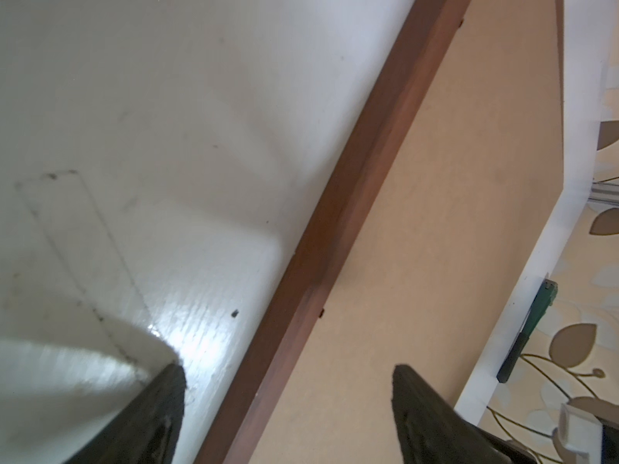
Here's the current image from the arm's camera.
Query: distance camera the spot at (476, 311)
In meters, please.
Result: approximately 0.31 meters
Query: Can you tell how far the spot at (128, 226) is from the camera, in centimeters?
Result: approximately 7 centimeters
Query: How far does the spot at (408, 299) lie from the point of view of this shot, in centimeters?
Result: approximately 18 centimeters
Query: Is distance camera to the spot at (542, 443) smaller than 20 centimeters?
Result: no
